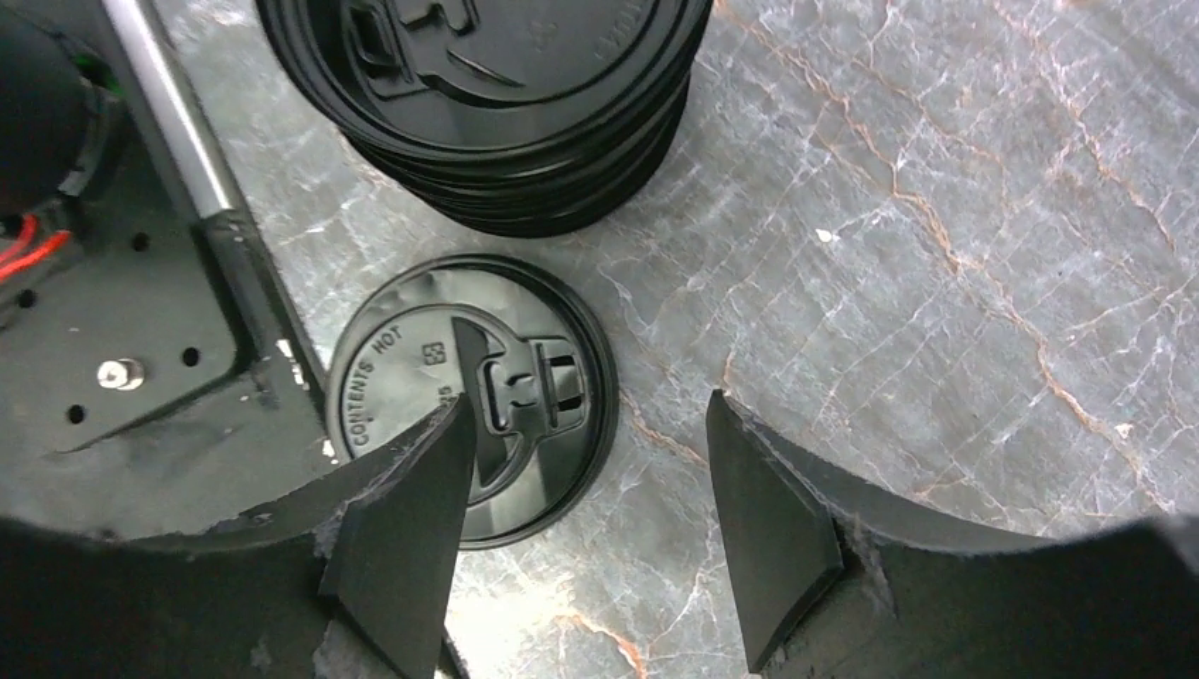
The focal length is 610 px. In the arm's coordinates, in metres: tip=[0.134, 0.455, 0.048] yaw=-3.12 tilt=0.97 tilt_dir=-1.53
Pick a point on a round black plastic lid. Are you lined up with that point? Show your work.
Round black plastic lid: at (477, 328)
Where the gripper would land, going straight down: (593, 407)
Gap right in the picture ≈ -0.034 m
Gap up in the picture ≈ 0.023 m
Picture right, in the arm's axes = (cos(yaw), sin(yaw)) = (cos(-3.12), sin(-3.12)) = (-1.000, -0.022)
Picture up, in the arm's axes = (-sin(yaw), cos(yaw)) = (0.022, -1.000)
Move = gap right * picture right + gap up * picture up = -0.034 * (-1.000, -0.022) + 0.023 * (0.022, -1.000) = (0.035, -0.022) m
Target = tip + move = (0.134, 0.455) + (0.035, -0.022) = (0.169, 0.433) m
Distance to move = sqrt(0.035^2 + (-0.022)^2) = 0.041 m
Lined up (within 0.02 m)? 0.041 >= 0.02, so no
